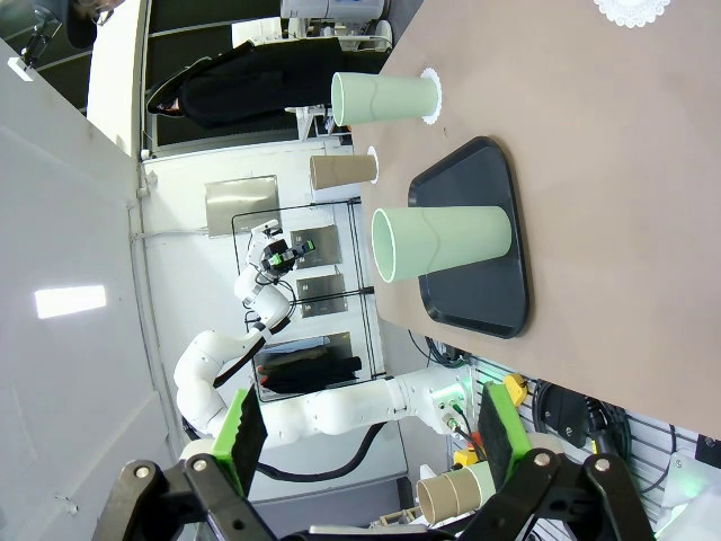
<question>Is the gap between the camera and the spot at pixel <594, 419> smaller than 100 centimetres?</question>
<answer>Yes.</answer>
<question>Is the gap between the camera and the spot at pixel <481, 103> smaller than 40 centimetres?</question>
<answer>No.</answer>
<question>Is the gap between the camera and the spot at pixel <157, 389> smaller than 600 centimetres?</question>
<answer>Yes.</answer>
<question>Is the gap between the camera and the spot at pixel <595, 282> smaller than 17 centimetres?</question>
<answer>No.</answer>
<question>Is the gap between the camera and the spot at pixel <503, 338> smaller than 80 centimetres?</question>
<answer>Yes.</answer>
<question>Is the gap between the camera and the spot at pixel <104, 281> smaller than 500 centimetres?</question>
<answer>Yes.</answer>
